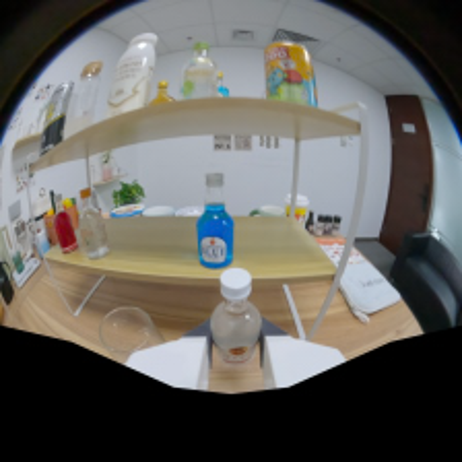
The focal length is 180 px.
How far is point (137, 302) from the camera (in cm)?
33.0
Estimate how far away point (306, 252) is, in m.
0.227
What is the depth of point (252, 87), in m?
1.476
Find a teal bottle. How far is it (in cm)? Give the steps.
Position in the image: (215, 227)
Opposite edges: (214, 174), (214, 267)
Size in pixels = 267 − 174 = 93 px
Physical size ≈ 9.6 cm
Distance = focal length × physical size / size in pixels = 180 × 9.6 / 93 = 18.6 cm
